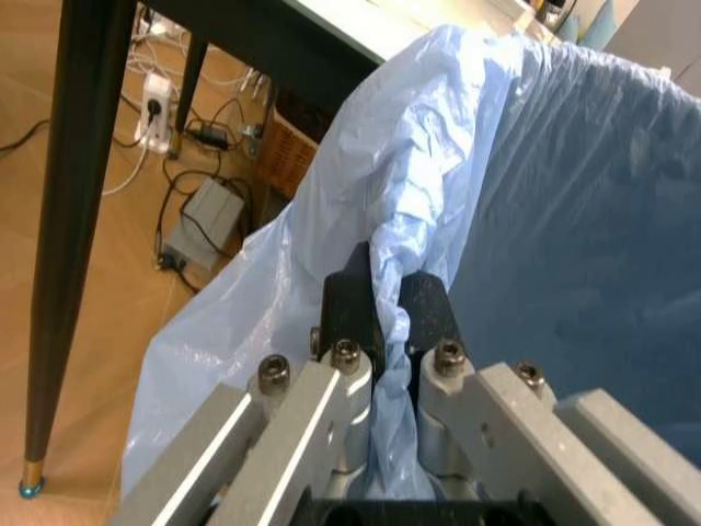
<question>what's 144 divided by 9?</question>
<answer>16</answer>
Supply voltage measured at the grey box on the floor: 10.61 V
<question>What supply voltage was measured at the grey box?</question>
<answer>10.61 V</answer>
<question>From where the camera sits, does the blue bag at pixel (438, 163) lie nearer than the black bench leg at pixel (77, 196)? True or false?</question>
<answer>true</answer>
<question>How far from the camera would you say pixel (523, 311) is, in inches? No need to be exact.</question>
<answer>9</answer>
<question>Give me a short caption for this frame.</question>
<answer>Gripper pinching a plastic bag beside a table</answer>
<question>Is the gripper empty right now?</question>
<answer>No, it has plastic pinched between its fingers.</answer>
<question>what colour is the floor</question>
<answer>Orange-brown</answer>
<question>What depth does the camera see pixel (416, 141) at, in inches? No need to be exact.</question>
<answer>4</answer>
